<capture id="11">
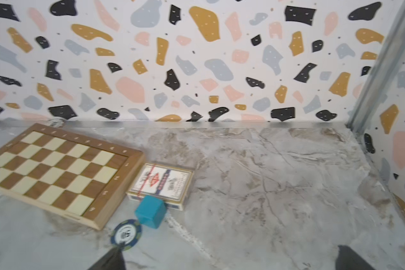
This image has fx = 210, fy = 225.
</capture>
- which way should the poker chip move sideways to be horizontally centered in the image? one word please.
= right
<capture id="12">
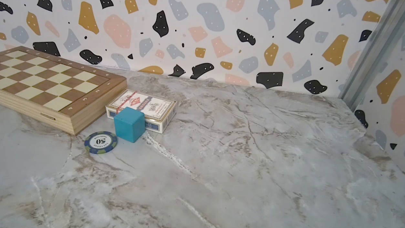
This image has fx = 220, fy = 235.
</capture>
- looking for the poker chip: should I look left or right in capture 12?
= left
